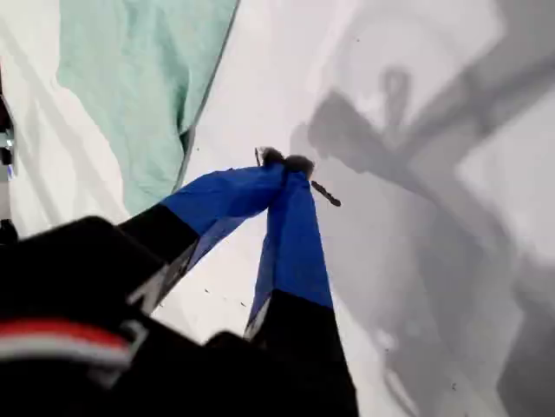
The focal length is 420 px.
Determine the distance from point 339,115 to point 324,95. Measure in centimeters.
Answer:
1.0
What is the depth value of point 457,301? Measure in centimeters.
Answer:
14.1
Less than 6 cm from the camera: is that where point 478,165 is?
Answer:
No.
how far is point 513,107 from point 457,301 in real life
Measure in centimeters.
Answer:
6.4
Estimate the camera's range to point 465,96. Measure in centimeters.
Answer:
12.1
How far is point 324,95 from where the picture was taken? Measure in centimeters.
Answer:
15.8
What's farther from the viewpoint: point 339,115 or point 513,107?
Answer:
point 339,115
